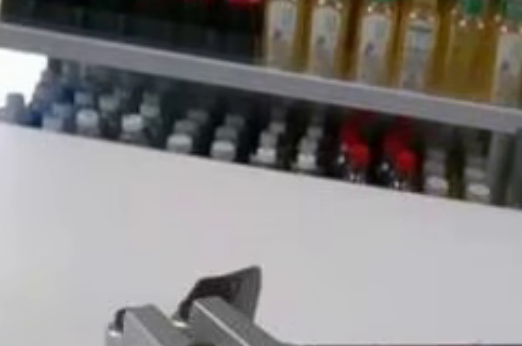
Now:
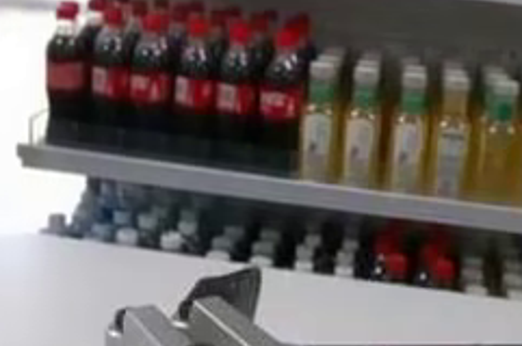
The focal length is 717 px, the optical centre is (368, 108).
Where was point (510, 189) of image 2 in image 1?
[476, 84]
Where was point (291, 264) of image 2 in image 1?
[254, 152]
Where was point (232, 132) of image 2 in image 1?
[195, 16]
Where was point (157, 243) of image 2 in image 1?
[118, 126]
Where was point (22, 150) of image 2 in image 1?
out of view
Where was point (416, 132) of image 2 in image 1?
[385, 23]
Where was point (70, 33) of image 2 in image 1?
out of view
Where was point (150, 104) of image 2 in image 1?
out of view
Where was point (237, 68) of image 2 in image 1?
out of view
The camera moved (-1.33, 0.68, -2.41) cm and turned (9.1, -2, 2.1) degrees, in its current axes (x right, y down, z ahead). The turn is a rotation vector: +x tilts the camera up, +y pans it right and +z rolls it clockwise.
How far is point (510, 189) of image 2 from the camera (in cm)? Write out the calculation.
Same point in image 1: (476, 84)
Lens distortion: small
Corrected for the turn = (476, 84) rotated by (-9.1, 2, -2.1) degrees = (504, 194)
Shift in x = 504 − 510 = -6 px, too small to triangulate
Depth ≈ 116.0 cm
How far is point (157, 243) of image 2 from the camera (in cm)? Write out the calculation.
Same point in image 1: (118, 126)
Lens distortion: small
Corrected for the turn = (118, 126) rotated by (-9.1, 2, -2.1) degrees = (145, 249)
Shift in x = 145 − 157 = -12 px
Pixels from centre = 145 − 368 = -223 px
Depth = (focal length × move right − pixels from centre × move ahead) ÷ shift = (717 × (-1.33) − (-223) × (-2.41)) ÷ (-12) = (-953.61 − 537.43) ÷ (-12) = -1491.04 ÷ (-12) = 124.3 cm
